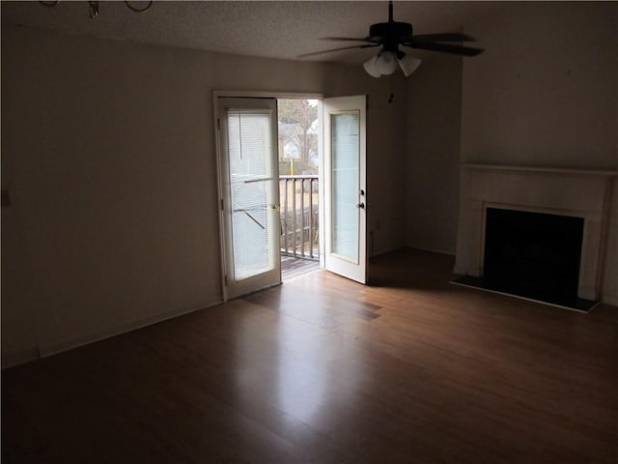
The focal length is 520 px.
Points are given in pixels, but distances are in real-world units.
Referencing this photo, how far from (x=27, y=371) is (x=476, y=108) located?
482 centimetres

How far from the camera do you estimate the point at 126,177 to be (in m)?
4.32

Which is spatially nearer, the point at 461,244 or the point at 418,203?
the point at 461,244

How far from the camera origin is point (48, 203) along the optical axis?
388 centimetres

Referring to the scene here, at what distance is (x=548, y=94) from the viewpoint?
5.04 m

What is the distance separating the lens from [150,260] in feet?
15.0

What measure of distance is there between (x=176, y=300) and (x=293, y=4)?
9.01 ft

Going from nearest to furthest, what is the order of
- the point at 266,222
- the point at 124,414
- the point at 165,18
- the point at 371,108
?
the point at 124,414 < the point at 165,18 < the point at 266,222 < the point at 371,108

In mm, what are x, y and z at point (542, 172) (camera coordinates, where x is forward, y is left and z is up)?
(5113, -2278, 580)

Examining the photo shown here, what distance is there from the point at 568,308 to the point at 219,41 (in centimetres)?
396

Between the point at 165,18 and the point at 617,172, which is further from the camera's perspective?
the point at 617,172

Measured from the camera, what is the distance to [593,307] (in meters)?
4.84

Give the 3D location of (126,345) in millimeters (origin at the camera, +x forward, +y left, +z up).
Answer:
(4230, 1479, -917)

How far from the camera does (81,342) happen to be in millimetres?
4207

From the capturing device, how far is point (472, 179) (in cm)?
571

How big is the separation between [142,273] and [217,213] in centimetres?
94

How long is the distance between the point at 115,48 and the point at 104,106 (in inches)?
18.4

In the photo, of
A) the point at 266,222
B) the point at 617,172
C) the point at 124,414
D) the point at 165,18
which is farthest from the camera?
the point at 266,222

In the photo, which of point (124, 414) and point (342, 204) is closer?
point (124, 414)

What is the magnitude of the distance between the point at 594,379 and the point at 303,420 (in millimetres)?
2027

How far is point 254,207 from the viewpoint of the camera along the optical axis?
17.8ft

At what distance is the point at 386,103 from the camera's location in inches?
272

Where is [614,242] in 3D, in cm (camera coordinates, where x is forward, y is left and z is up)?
(484, -283, -9)
